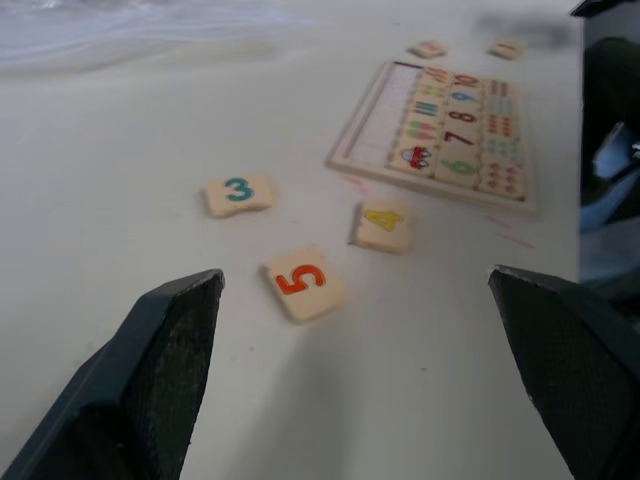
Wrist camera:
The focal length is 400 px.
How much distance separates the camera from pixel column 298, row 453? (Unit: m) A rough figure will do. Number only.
0.13
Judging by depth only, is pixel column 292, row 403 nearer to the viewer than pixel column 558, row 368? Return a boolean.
false
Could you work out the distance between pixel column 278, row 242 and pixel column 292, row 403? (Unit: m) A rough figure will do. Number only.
0.08
